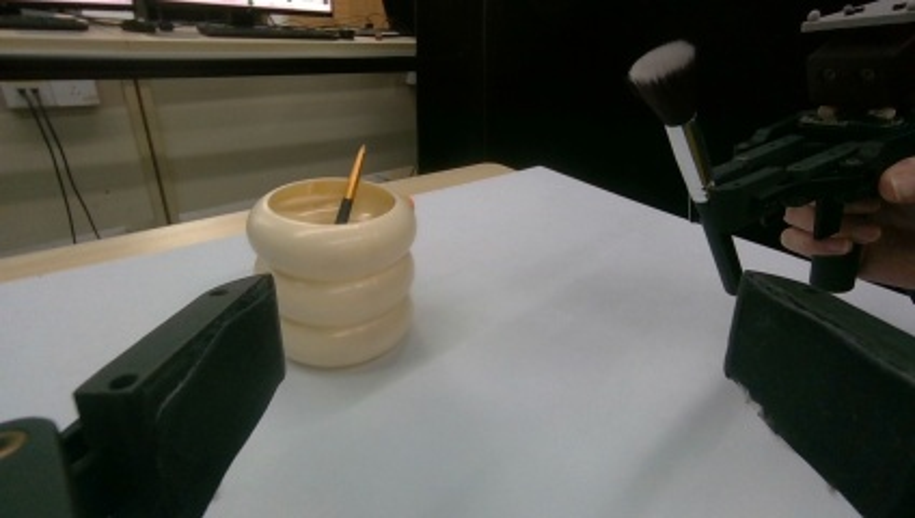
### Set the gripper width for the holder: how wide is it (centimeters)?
8.4 centimetres

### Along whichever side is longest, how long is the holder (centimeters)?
12.8 centimetres

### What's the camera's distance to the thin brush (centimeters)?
31.8 centimetres

